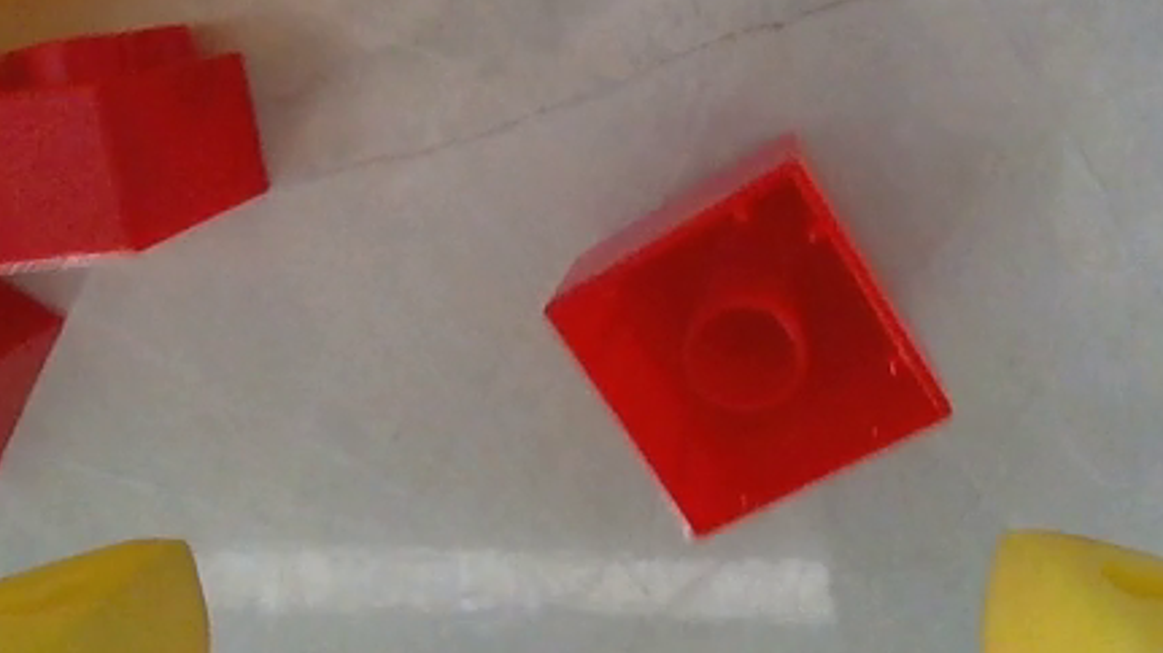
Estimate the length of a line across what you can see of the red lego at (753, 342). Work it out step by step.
Real size ≈ 3.1 cm
Opposite edges: (622, 420), (871, 273)
Size in pixels = √((871 - 622)² + (420 - 273)²) = 289 px
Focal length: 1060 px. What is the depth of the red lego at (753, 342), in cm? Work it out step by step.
Depth = focal length × real size / size in pixels = 1060 × 3.1 / 289 = 11.4 cm
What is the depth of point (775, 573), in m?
0.14
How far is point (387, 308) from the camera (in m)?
0.14
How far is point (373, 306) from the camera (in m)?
0.14
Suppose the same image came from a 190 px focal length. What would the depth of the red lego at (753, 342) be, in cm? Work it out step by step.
Depth = focal length × real size / size in pixels = 190 × 3.1 / 289 = 2.0 cm
